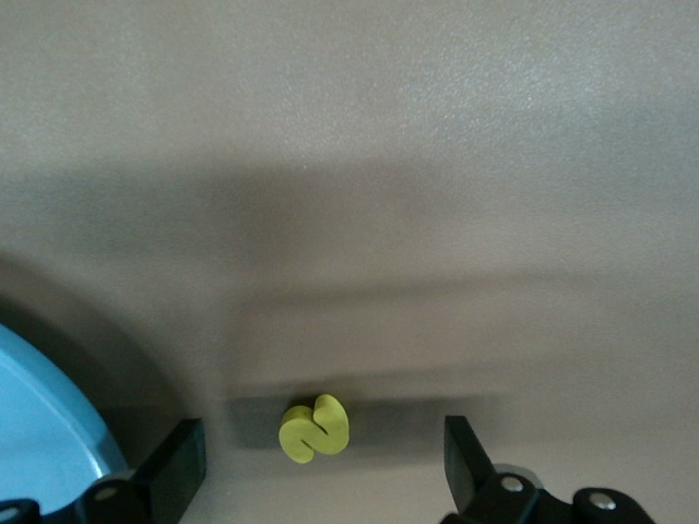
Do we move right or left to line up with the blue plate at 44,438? left
